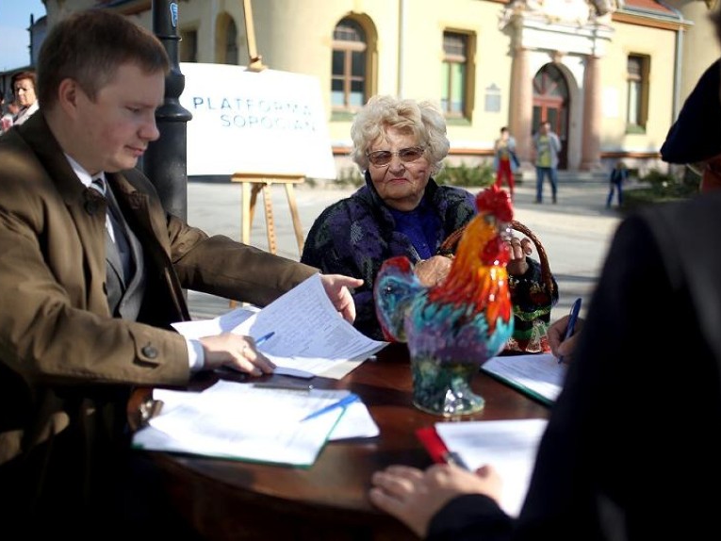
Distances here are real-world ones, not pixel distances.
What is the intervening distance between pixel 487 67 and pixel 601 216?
7.79 meters

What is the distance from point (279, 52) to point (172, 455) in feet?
54.3

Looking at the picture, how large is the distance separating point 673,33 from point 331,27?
11519 millimetres

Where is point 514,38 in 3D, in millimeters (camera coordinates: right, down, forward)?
(3890, -5882, 19846)

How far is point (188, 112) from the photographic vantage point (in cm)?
345

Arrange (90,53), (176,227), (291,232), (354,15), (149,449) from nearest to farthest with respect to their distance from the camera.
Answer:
(149,449) → (90,53) → (176,227) → (291,232) → (354,15)

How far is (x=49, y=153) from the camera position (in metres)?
1.79

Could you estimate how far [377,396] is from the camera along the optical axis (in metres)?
1.65

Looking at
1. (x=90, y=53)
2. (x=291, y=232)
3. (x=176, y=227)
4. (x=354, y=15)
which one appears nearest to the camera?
(x=90, y=53)

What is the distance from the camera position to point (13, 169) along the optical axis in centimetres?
170

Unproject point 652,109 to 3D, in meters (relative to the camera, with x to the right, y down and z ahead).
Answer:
(8.61, -4.74, 23.04)

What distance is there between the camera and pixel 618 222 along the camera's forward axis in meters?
0.70

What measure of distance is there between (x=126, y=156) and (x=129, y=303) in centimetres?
36

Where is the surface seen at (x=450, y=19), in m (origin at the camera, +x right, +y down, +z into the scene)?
(2.15, -5.96, 18.62)

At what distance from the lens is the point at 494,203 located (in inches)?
57.9

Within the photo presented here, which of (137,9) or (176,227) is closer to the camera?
(176,227)

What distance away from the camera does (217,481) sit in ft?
3.97

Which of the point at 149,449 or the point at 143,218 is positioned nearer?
the point at 149,449

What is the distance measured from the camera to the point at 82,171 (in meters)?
1.87

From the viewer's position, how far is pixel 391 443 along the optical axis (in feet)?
4.50

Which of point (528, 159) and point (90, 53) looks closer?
point (90, 53)

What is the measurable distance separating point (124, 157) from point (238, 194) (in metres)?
12.7
